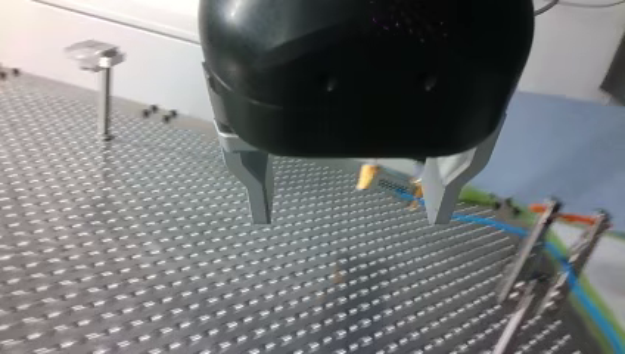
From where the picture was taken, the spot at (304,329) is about 13 in away.
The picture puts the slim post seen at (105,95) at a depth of 20 in.
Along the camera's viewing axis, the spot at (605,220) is 8 in out.
